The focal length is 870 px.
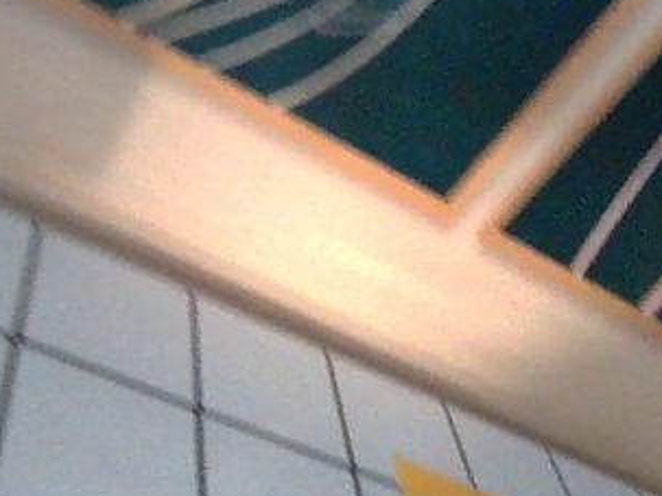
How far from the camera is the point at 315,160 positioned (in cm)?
52.3

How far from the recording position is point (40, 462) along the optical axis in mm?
345

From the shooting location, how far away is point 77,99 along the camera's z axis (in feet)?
1.556

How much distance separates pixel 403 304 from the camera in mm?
591

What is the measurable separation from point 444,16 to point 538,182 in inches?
5.18

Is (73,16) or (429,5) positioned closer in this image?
(73,16)

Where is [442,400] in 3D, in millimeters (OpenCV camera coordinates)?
(80, 113, 640)

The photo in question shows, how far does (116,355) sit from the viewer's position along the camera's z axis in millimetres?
429

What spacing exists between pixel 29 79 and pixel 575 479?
1.519 ft

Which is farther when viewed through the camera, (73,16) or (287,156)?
(287,156)

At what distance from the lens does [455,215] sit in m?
0.563

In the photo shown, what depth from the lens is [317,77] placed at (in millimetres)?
498

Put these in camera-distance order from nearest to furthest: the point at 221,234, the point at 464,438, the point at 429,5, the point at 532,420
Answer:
the point at 429,5 < the point at 221,234 < the point at 464,438 < the point at 532,420

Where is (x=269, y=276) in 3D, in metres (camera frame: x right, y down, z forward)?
(-0.040, 0.019, 0.557)

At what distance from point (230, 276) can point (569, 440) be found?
0.311 meters

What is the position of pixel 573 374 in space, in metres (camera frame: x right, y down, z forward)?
(0.177, 0.094, 0.653)

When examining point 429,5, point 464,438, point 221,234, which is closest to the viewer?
point 429,5

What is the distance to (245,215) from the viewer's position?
1.744 feet

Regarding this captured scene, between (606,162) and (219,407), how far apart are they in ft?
0.954

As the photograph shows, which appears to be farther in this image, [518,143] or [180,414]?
[518,143]

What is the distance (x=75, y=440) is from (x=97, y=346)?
68mm

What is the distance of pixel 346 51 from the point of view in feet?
1.616
